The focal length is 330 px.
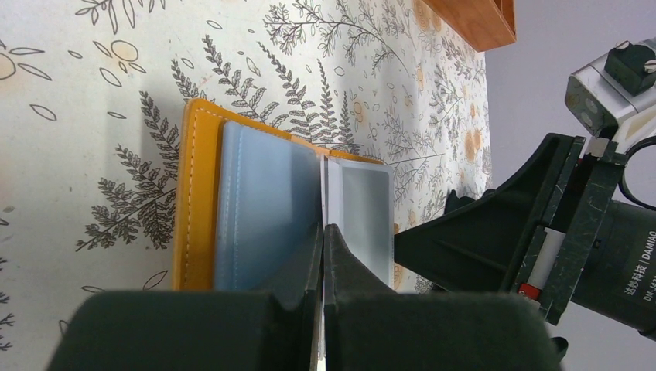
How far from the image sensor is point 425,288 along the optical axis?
0.966ft

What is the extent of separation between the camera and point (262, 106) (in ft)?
0.510

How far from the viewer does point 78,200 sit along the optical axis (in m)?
0.098

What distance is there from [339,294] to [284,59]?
0.131 meters

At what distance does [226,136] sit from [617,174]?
167mm

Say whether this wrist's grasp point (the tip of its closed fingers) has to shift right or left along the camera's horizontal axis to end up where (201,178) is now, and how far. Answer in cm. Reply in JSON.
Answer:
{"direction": "left", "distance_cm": 4.0}

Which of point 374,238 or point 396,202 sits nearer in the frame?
point 374,238

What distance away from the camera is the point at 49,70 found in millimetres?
94

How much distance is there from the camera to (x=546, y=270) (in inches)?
5.97

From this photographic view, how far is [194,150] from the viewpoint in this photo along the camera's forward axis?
0.107 meters

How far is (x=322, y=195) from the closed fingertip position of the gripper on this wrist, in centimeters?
1.6

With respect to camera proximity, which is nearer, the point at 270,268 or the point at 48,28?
the point at 48,28

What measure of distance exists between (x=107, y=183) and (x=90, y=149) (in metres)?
0.011

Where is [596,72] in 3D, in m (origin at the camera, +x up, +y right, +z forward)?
(0.061, 0.140, 0.173)

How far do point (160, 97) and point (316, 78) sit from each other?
3.61 inches

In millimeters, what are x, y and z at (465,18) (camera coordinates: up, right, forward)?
(187, 148, 360)

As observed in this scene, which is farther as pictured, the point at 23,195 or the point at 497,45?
the point at 497,45

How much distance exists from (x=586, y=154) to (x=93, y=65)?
0.200 meters

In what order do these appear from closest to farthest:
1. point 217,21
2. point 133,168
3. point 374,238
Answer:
point 133,168 < point 217,21 < point 374,238

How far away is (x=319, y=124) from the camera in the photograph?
0.188 metres

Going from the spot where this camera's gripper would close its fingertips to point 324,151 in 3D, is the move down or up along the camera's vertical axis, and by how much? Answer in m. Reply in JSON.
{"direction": "up", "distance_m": 0.039}

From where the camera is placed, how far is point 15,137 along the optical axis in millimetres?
88

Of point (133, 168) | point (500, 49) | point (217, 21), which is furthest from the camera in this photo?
point (500, 49)

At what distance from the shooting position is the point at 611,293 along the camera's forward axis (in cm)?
14.9

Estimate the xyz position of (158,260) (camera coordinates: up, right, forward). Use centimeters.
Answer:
(-2.5, -6.0, 11.5)

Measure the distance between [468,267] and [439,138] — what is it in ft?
0.591

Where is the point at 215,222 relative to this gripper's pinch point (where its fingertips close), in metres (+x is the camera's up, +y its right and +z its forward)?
(0.007, -0.036, -0.037)
